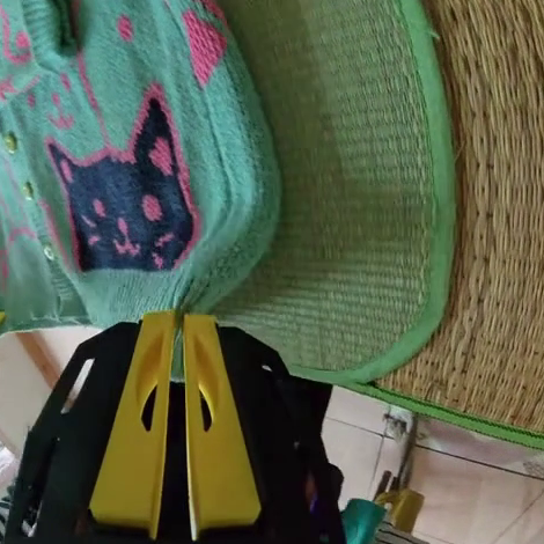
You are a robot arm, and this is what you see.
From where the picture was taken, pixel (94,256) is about 33.1cm away.
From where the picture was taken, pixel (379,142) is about 16.7cm away.
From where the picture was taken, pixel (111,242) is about 30.7cm away.
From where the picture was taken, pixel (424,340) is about 20.1cm away.
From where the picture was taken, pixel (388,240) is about 18.9cm away.
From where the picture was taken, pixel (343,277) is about 21.5cm away.
